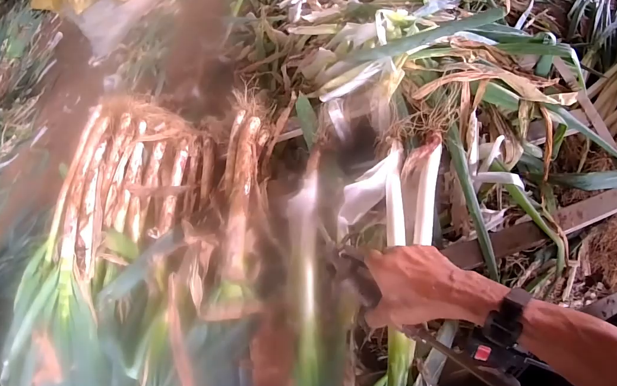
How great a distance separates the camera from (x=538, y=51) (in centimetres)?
58.6

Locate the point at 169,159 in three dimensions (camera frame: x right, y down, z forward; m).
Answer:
(-0.288, -0.071, 0.719)

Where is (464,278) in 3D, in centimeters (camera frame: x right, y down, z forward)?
(15.5, 8.4, 33.4)

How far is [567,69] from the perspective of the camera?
599mm

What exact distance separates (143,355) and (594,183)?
78.3 centimetres

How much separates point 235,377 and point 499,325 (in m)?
0.352

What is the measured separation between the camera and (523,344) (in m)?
0.270

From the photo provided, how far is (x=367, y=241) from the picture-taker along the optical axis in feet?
1.701

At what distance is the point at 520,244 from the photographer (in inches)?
19.82

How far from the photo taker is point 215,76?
46.88 inches

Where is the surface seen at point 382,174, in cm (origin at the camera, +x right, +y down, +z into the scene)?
(11.4, -2.8, 55.6)

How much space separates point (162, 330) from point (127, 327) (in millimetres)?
90

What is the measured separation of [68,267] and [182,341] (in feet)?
0.783

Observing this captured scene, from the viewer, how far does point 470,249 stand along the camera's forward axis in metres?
0.536

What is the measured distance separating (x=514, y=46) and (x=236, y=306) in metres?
0.711

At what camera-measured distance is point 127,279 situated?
0.557 m

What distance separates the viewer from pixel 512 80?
0.546 metres
